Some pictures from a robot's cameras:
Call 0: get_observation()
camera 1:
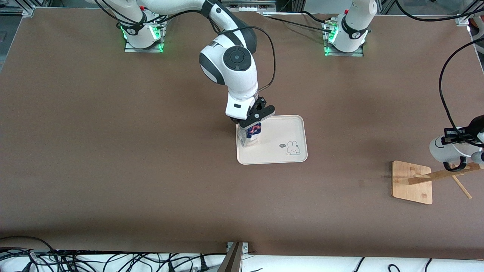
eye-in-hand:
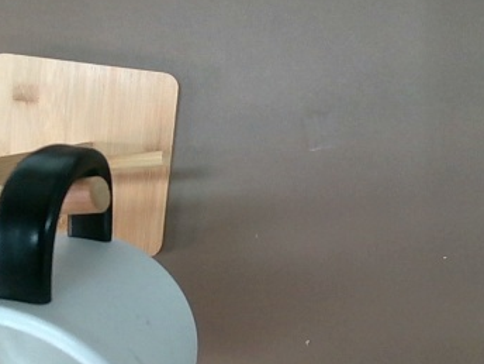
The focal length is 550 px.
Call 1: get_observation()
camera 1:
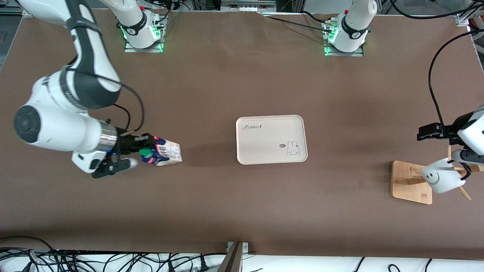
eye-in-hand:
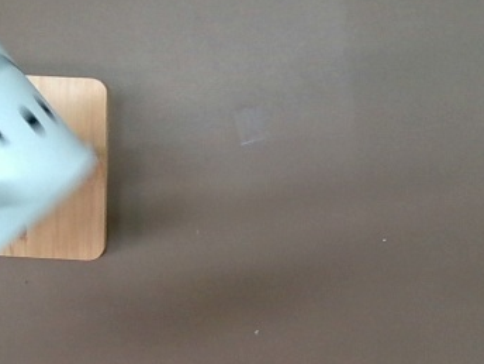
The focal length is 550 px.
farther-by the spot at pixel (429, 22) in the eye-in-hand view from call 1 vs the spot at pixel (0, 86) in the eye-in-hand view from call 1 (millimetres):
277
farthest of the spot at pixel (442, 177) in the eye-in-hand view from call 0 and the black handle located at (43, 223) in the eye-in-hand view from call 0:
spot at pixel (442, 177) in the eye-in-hand view from call 0
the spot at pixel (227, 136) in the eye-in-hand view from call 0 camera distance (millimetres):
481
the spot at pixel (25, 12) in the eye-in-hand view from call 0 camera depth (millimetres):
463
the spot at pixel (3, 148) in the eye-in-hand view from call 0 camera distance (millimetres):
466
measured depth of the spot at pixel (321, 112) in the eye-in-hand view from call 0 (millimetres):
484
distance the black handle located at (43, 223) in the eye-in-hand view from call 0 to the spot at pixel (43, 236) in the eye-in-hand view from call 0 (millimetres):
3
